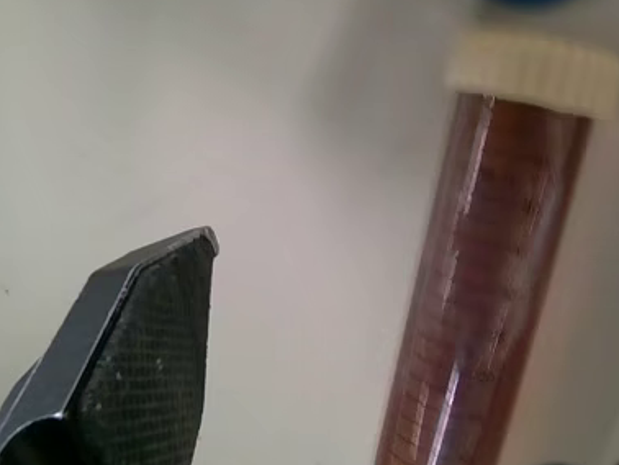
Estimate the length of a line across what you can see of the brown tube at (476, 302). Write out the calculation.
True size: about 2.6 cm
Edge pixels: (414, 288), (537, 317)
Size in pixels = sqrt((537 - 414)^2 + (317 - 288)^2) = 126 px
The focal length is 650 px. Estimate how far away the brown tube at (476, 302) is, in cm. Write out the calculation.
Distance from the camera = focal length * true size / size in pixels = 650 * 2.6 / 126 = 13.4 cm
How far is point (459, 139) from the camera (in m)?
0.133
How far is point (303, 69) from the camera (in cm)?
17.1
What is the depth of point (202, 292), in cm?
9.7
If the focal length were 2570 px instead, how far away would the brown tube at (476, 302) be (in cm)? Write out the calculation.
Distance from the camera = focal length * true size / size in pixels = 2570 * 2.6 / 126 = 53.0 cm
